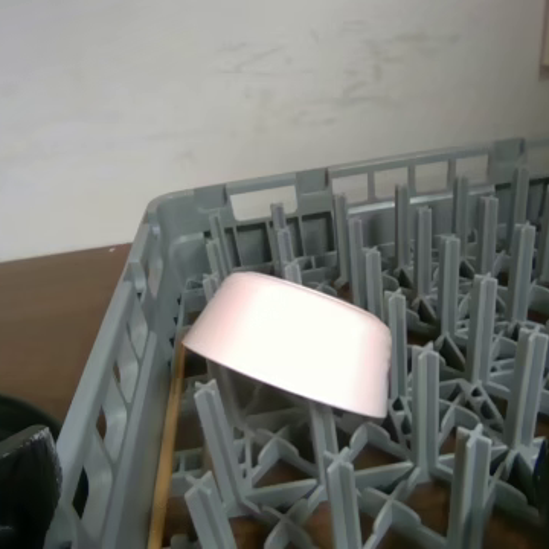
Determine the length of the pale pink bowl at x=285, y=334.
Measured end to end, the pale pink bowl at x=285, y=334 is approximately 0.10 meters.
